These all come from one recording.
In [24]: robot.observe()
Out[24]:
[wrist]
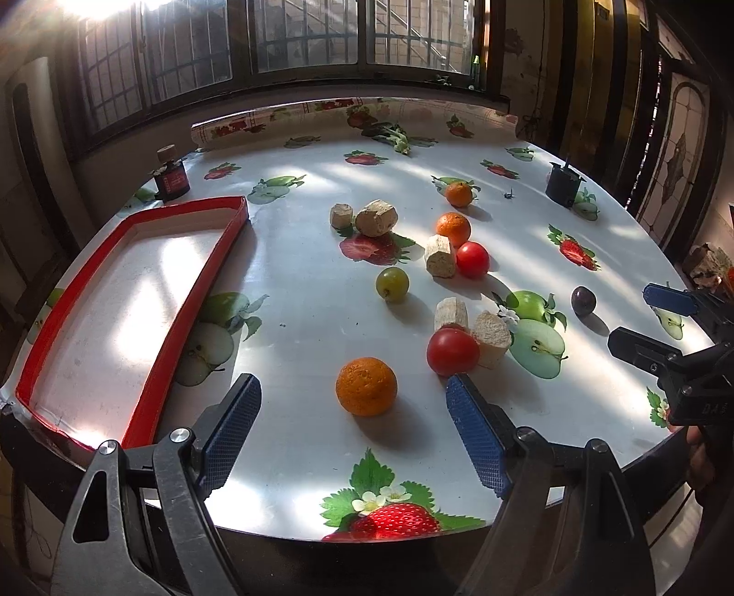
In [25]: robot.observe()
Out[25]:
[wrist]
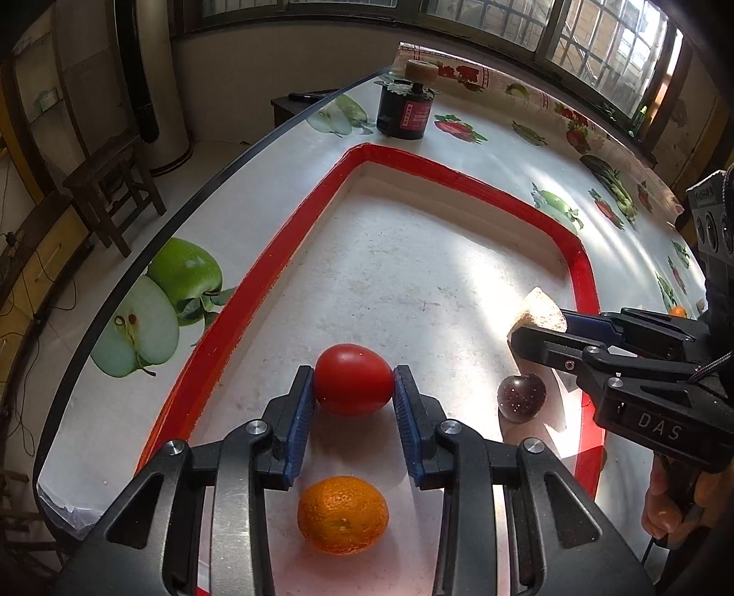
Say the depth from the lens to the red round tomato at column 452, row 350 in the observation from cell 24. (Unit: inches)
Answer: 6.4 inches
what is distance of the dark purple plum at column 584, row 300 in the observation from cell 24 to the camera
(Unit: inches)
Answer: 7.8 inches
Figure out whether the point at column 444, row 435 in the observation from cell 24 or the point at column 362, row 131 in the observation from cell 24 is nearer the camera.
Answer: The point at column 444, row 435 in the observation from cell 24
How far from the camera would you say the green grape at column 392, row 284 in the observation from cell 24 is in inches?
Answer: 8.3 inches
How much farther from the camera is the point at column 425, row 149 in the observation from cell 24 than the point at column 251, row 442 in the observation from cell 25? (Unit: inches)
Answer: 17.3 inches
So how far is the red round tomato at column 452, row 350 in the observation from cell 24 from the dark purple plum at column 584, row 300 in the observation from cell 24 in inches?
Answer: 6.4 inches
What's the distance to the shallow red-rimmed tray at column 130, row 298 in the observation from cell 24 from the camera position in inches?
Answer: 9.0 inches
